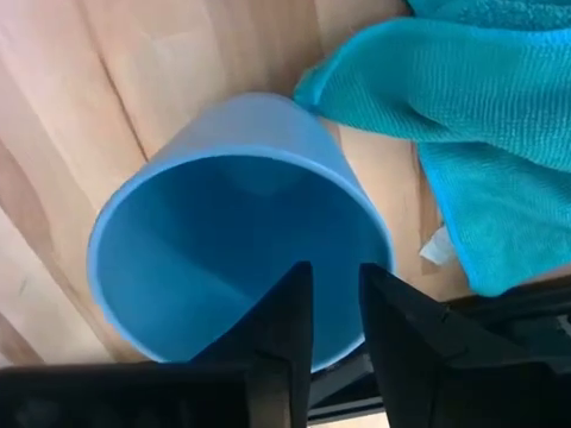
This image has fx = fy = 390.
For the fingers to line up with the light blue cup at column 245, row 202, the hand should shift 4 cm left.
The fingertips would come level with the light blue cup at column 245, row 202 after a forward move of 9 cm.
